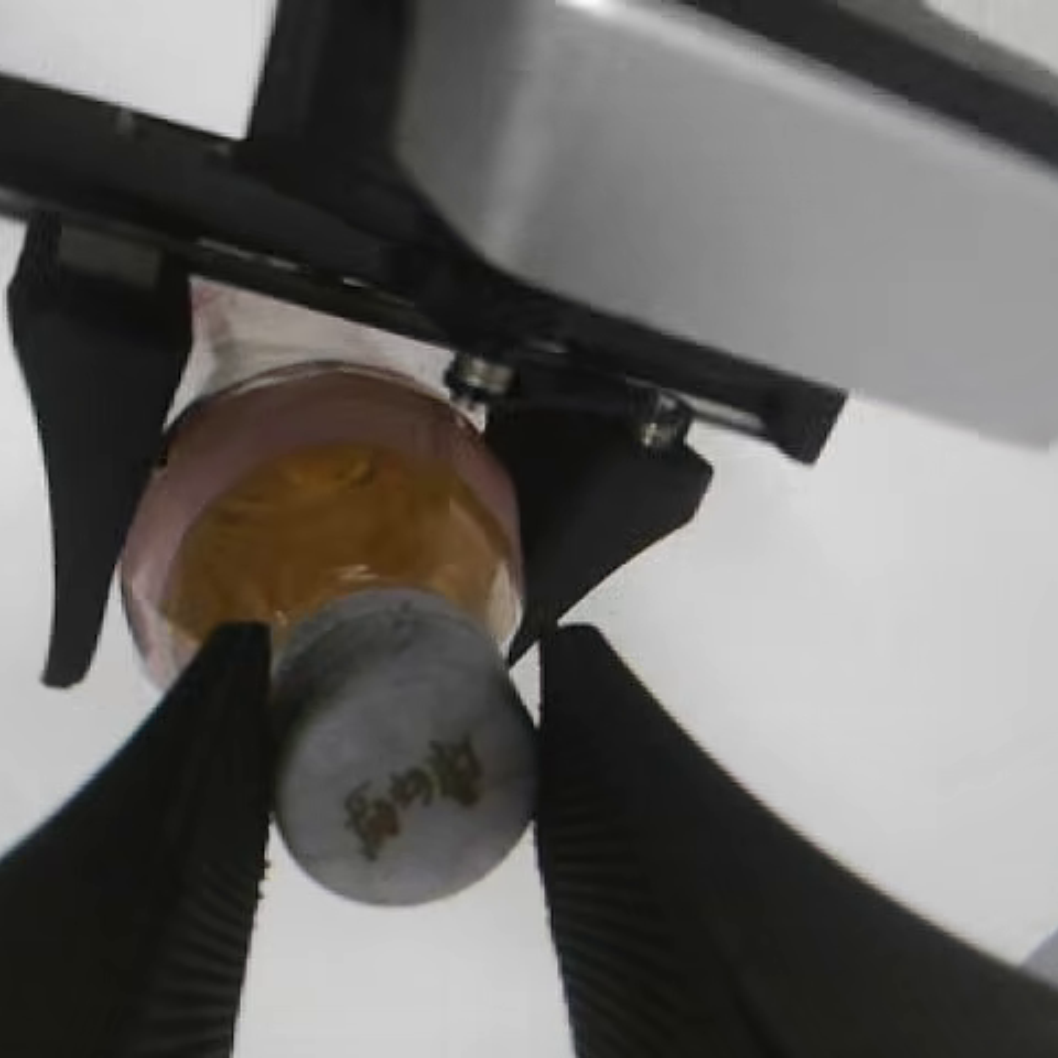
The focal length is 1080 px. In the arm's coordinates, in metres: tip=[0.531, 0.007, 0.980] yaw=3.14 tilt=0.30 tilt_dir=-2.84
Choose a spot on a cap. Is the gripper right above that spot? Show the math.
Cap: pixel (404, 752)
Where the gripper would land: (409, 715)
Error right in the image ≈ -0.005 m
Error up in the image ≈ 0.003 m
Image right, in the arm's axes = (cos(yaw), sin(yaw)) = (cos(3.14), sin(3.14)) = (-1.000, 0.002)
Image up, in the arm's axes = (-sin(yaw), cos(yaw)) = (-0.002, -1.000)
Move = error right × image right + error up × image up = -0.005 × (-1.000, 0.002) + 0.003 × (-0.002, -1.000) = (0.005, -0.003) m
Goal = tip + move = (0.531, 0.007) + (0.005, -0.003) = (0.536, 0.004) m
Length of the move = √(0.005² + (-0.003)²) = 0.006 m
Lined up (within 0.02 m)? 0.006 < 0.02, so yes
